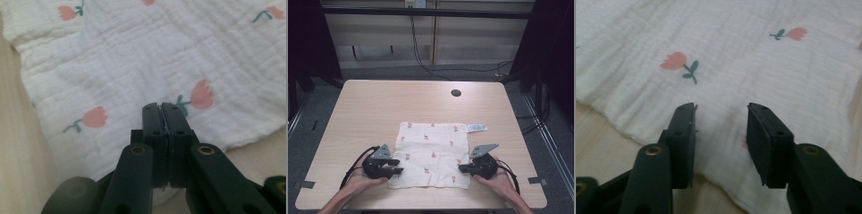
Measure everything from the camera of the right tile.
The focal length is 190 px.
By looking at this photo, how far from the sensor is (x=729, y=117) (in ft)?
0.40

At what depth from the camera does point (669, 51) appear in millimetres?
138

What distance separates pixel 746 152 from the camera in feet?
0.37

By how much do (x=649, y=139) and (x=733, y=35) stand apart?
0.10 meters

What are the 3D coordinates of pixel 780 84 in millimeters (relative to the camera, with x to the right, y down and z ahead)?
(42, -16, 138)

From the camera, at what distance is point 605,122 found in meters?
0.11

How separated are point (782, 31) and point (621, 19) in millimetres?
131

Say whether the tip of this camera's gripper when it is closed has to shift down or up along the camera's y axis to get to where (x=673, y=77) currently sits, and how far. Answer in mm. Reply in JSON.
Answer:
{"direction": "up", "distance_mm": 28}

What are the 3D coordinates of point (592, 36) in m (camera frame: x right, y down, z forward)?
(-0.095, -0.053, 0.137)

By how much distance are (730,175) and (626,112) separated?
0.233 feet

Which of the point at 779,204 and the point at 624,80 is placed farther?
the point at 624,80

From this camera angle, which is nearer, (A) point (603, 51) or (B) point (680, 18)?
(A) point (603, 51)

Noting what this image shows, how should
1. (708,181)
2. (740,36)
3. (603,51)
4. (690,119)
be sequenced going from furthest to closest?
(740,36), (603,51), (708,181), (690,119)

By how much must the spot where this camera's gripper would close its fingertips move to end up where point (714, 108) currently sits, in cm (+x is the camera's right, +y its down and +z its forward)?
(-0.3, -0.7, 0.8)

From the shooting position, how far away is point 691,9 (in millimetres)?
164

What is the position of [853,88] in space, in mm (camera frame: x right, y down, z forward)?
(95, -13, 145)

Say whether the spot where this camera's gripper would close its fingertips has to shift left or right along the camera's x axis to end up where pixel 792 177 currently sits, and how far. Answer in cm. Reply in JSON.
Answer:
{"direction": "right", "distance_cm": 2.6}

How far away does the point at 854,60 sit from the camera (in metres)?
0.16

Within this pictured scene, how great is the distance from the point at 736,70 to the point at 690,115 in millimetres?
64

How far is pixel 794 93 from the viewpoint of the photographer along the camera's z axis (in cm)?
13.6

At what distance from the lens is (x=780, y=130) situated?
7.5 centimetres

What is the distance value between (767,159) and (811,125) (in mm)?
66

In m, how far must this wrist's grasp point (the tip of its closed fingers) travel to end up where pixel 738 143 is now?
0.02

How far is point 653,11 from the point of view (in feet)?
0.52

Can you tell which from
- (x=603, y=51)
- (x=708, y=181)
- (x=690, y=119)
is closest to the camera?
(x=690, y=119)

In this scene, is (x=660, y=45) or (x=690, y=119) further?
(x=660, y=45)

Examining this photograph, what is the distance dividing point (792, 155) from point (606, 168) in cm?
9.1
